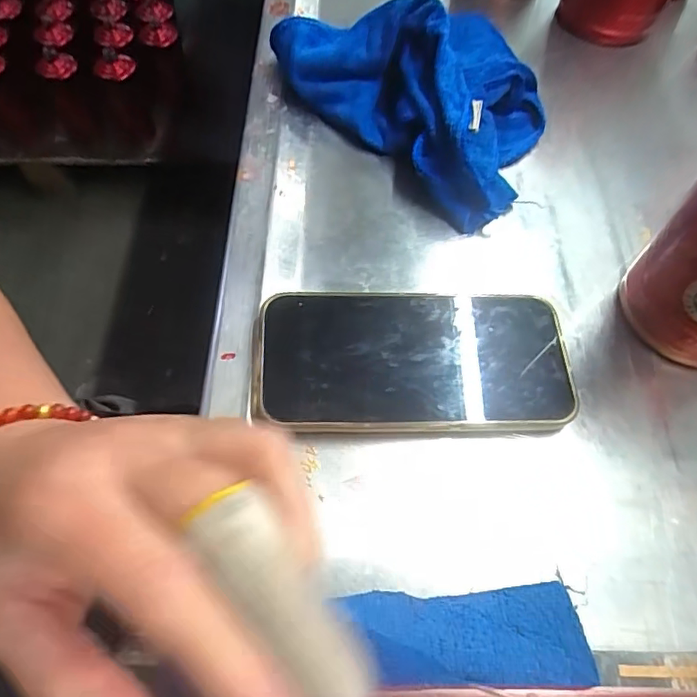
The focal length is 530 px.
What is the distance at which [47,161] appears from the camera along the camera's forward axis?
1133 millimetres

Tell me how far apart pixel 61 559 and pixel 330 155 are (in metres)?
0.300

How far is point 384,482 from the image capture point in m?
0.259

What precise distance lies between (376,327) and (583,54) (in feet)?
0.980

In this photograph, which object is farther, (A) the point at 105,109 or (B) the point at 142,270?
(B) the point at 142,270

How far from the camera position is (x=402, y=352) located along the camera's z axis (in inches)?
10.83

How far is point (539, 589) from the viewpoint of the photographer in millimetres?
215

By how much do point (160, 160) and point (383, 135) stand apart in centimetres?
97.2

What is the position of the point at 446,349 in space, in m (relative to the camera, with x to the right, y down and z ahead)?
(0.051, 0.001, 0.277)

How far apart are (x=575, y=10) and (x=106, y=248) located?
114.4 cm

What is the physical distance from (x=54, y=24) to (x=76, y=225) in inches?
16.06

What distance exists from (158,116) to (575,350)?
1.096 m

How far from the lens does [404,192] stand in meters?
0.342

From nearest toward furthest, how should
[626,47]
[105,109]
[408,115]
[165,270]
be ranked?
[408,115]
[626,47]
[105,109]
[165,270]

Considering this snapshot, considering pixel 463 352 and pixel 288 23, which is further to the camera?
pixel 288 23

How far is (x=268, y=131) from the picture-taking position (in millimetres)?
360

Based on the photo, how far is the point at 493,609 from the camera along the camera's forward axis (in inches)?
8.17

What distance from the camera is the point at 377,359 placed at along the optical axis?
0.272 m

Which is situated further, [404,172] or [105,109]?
[105,109]

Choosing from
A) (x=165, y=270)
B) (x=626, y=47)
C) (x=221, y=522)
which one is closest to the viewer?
(x=221, y=522)

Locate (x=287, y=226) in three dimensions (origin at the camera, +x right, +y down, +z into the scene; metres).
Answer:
(-0.037, -0.074, 0.326)

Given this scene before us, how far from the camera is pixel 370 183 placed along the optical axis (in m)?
0.348

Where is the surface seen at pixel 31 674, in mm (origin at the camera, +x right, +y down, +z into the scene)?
(-85, 87, 136)
